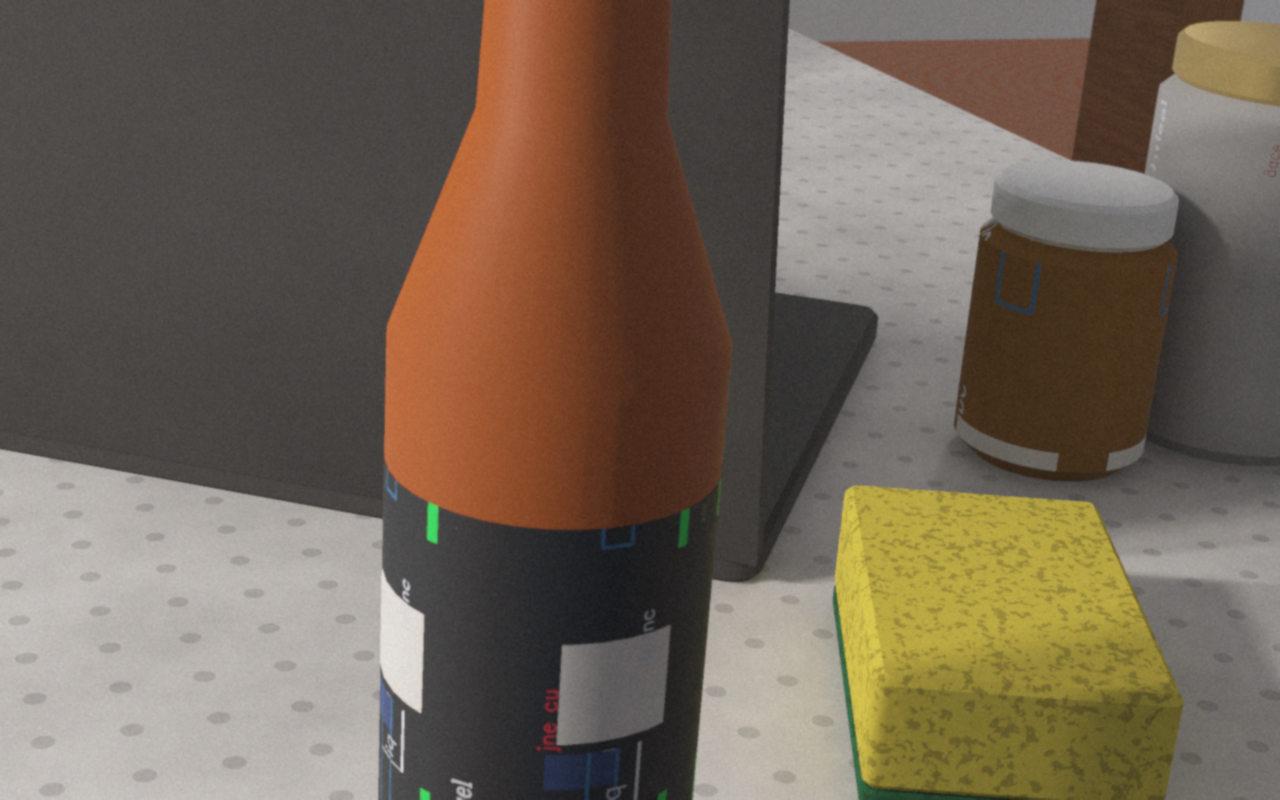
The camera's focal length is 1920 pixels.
Depth estimate for the jar at (1067, 319), please.
The depth is 61 centimeters.
What's the length of the vector from the jar at (1067, 319) to the point at (297, 615)?
Just about 26 centimeters.
Report the depth value at the sponge at (996, 652).
Its depth is about 45 centimeters.
